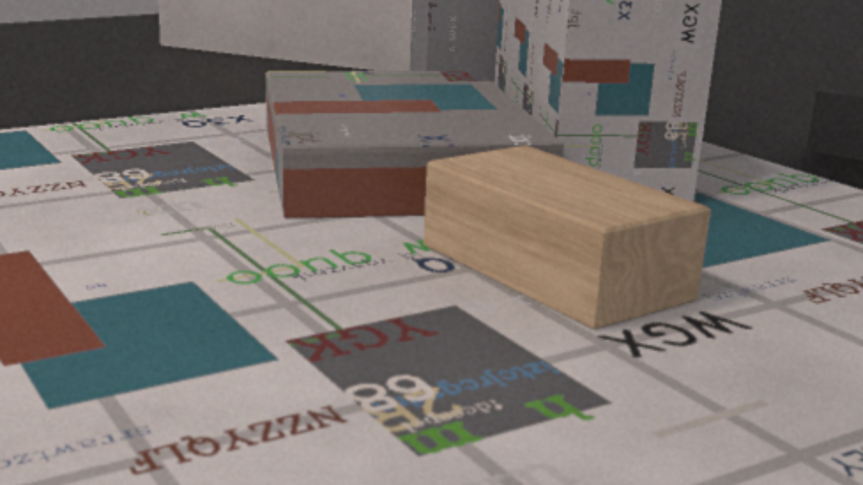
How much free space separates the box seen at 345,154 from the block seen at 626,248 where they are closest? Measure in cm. 1.1 cm
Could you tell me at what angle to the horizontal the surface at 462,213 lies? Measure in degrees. 90 degrees
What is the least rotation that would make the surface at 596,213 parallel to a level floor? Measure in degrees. 0 degrees
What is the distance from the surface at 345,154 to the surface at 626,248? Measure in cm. 10.0 cm
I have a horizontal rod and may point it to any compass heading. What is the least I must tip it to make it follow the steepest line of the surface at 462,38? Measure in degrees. 90 degrees
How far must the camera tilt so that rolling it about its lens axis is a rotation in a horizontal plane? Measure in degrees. 71 degrees
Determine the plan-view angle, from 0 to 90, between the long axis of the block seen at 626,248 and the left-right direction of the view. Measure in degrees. 54 degrees
